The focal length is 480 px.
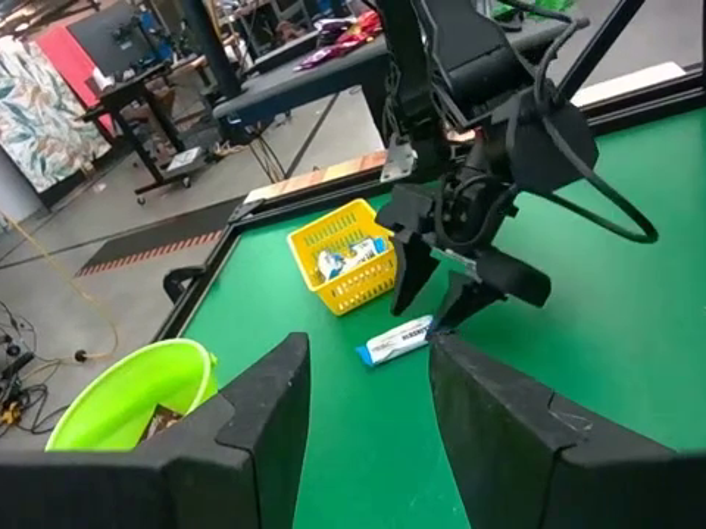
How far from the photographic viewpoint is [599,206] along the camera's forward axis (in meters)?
0.54

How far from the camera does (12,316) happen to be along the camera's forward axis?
3473 millimetres

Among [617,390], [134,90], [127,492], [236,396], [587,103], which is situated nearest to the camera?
[127,492]

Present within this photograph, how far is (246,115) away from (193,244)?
2326 millimetres

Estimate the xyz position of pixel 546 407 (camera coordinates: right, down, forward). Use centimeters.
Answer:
(2.8, 2.1, 7.1)

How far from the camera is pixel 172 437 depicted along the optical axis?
60mm

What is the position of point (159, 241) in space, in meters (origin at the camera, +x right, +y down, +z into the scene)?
(-1.482, -0.175, 3.565)

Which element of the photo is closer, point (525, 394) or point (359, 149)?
point (525, 394)

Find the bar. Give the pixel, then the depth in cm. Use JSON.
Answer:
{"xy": [397, 343], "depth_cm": 46.3}

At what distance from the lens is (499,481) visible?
2.88 inches

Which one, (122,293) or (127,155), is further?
(127,155)

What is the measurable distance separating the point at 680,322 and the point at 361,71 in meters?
0.79

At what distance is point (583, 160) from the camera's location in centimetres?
34.4

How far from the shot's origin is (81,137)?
19.601ft

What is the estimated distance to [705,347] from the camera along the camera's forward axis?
35.9cm

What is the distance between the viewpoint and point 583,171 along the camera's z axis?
1.097 ft

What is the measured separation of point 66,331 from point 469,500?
136.32 inches

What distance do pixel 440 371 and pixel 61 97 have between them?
7042mm
